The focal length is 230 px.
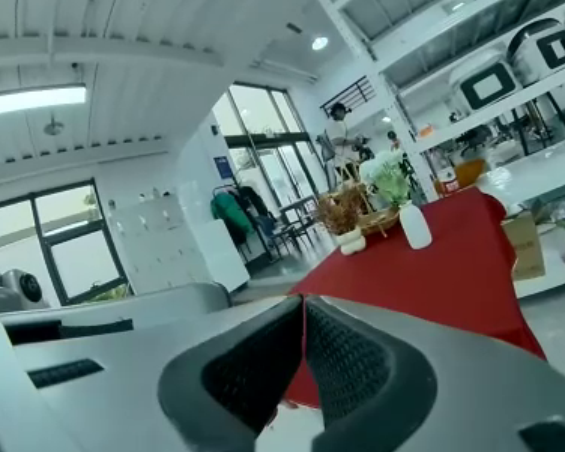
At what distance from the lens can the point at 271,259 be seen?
12.563 ft

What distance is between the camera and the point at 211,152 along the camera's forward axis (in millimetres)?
3897

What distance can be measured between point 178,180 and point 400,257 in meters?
3.57

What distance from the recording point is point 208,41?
1.75 metres

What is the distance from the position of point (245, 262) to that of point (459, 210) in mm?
3246

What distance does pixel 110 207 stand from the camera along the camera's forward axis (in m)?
2.42

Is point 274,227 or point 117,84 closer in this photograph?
point 117,84

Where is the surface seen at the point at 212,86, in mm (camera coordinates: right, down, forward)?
(-863, -1611, 2330)

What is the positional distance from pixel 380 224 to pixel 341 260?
19.4 centimetres

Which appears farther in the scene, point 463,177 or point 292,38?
point 292,38

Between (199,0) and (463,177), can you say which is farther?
(199,0)

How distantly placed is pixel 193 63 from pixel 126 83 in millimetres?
786

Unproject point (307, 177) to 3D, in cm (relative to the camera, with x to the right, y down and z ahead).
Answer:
(63.4, -124.0, 575.0)

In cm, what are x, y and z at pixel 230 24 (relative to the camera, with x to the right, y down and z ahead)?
(-54.7, -186.7, 163.8)

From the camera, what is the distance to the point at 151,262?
2573 millimetres

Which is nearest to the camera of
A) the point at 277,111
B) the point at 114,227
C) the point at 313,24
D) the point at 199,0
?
the point at 199,0

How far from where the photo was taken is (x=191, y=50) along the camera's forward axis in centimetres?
175.7

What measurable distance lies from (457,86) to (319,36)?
5800mm

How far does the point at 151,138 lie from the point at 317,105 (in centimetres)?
520.4

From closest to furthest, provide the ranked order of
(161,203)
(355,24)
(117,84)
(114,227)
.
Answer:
(355,24)
(117,84)
(114,227)
(161,203)

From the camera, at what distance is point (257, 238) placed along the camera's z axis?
147.40 inches

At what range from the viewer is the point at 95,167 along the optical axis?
2.70 m

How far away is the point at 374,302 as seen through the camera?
0.43 metres
